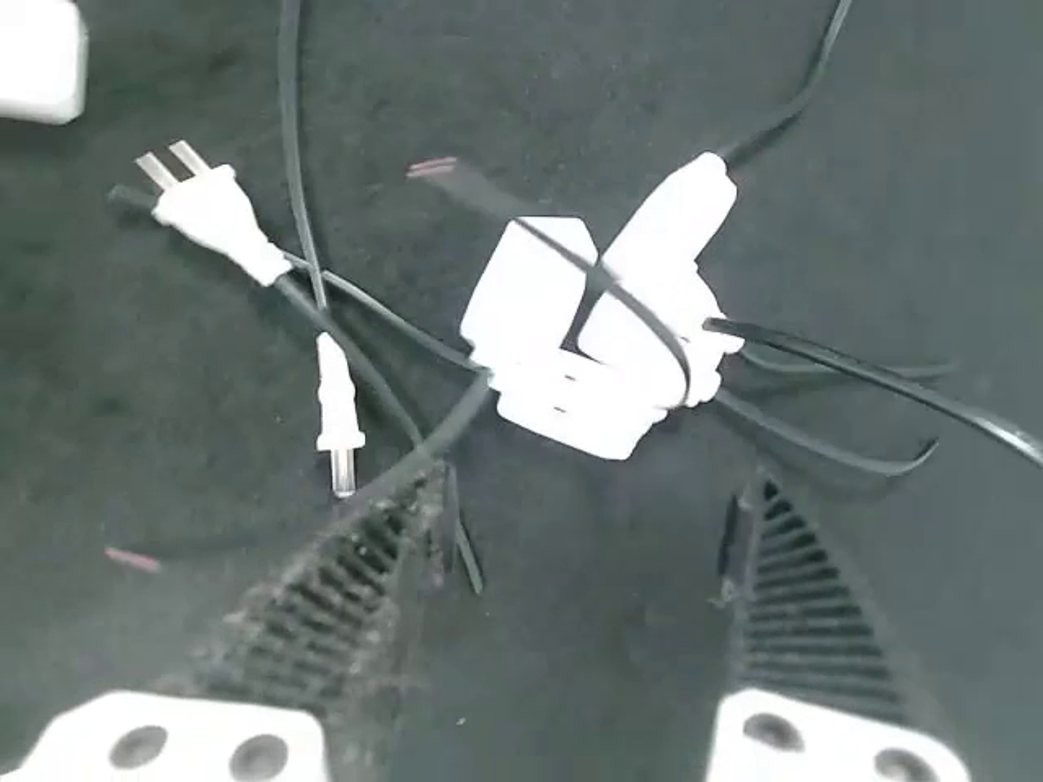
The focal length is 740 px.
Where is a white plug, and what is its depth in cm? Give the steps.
Position in the image: (343, 435)
Edges: (340, 347), (340, 496)
Size in pixels = 496 − 347 = 149 px
True size ≈ 5.0 cm
Distance = focal length × true size / size in pixels = 740 × 5.0 / 149 = 24.8 cm
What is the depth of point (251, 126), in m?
0.247
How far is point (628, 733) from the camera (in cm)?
28.3
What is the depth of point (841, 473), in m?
0.314
